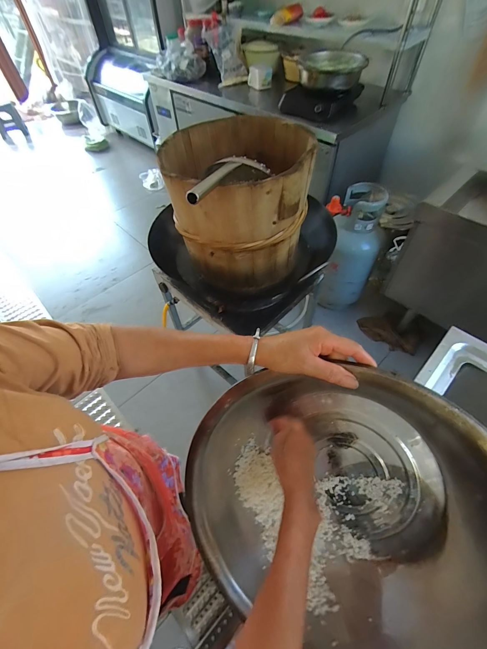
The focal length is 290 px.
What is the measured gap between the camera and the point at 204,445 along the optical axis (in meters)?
0.422

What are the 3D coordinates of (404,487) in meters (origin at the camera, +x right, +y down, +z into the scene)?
(0.240, 0.244, 0.434)

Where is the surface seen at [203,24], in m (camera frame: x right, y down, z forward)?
(-0.250, -1.890, 1.829)

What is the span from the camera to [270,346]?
340 mm

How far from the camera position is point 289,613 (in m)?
0.297

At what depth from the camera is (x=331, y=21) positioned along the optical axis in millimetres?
1556

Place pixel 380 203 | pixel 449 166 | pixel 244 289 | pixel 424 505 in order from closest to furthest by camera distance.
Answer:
1. pixel 424 505
2. pixel 244 289
3. pixel 380 203
4. pixel 449 166

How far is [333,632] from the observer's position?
1.337ft

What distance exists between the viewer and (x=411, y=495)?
1.412 feet

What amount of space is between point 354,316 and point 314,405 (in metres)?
1.268

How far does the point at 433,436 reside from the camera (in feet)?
1.305

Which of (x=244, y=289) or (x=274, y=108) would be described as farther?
(x=274, y=108)

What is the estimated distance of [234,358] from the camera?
0.358 metres

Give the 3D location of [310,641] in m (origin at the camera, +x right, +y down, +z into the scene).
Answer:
(0.093, 0.437, 0.400)

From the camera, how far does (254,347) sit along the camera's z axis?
34.7 cm

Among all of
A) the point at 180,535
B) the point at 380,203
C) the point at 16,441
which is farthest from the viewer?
the point at 380,203

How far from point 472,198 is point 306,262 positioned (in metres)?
0.712

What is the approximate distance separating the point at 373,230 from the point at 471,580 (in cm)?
122.9

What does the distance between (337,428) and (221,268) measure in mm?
523

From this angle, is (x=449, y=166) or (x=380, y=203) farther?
(x=449, y=166)

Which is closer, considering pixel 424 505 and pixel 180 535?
pixel 424 505

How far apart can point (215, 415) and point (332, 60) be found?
76.40 inches

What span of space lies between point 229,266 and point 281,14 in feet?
5.868
